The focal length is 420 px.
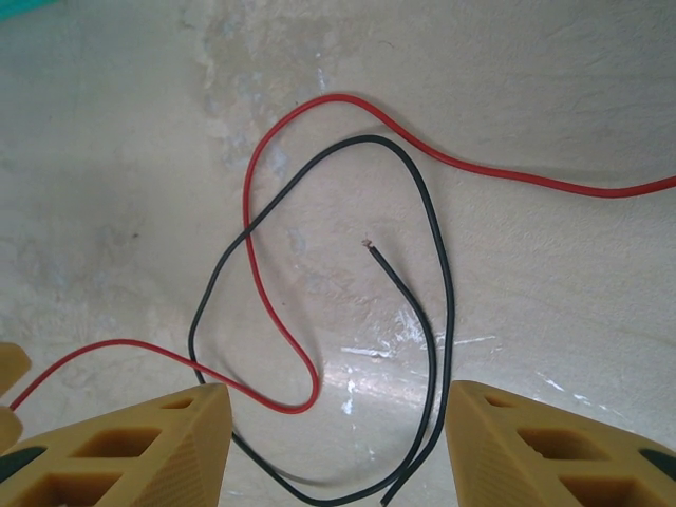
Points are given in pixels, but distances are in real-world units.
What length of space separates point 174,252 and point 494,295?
0.185 meters

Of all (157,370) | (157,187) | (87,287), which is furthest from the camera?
(87,287)

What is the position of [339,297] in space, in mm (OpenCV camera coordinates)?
(2, 23, 205)

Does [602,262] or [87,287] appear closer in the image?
[602,262]

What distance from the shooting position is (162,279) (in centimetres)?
26.3

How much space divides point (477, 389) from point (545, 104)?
0.118m

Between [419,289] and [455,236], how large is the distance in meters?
0.029

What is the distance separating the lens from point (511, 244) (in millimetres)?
165

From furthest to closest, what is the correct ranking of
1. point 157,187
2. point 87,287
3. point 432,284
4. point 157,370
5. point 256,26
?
point 87,287 → point 157,370 → point 157,187 → point 256,26 → point 432,284

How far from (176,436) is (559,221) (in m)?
0.148

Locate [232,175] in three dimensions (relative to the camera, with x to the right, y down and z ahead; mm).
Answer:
(-56, -41, 226)

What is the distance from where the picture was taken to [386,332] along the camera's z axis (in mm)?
196

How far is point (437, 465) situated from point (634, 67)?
179 millimetres

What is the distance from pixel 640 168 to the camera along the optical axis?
0.469 ft

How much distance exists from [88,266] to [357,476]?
0.765 feet

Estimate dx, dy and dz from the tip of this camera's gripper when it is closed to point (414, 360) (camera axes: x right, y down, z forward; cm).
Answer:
(3.6, 1.7, 9.7)

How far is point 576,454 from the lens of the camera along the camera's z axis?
6.9 centimetres

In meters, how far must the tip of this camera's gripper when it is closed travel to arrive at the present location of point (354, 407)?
0.124

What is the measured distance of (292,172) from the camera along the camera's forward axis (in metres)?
0.209

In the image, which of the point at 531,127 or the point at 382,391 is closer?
the point at 531,127

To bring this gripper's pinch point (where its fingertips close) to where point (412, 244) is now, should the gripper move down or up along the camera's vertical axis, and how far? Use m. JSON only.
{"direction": "up", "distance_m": 0.037}

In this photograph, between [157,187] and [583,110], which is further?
[157,187]

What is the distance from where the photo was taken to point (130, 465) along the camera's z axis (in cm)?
6.0

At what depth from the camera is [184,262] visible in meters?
0.252

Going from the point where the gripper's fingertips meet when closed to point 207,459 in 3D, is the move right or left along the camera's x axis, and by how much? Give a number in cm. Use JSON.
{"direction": "left", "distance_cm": 2.5}

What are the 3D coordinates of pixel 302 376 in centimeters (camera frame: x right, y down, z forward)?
(-1.8, 6.7, 22.2)

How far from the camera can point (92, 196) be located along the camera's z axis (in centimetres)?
28.6
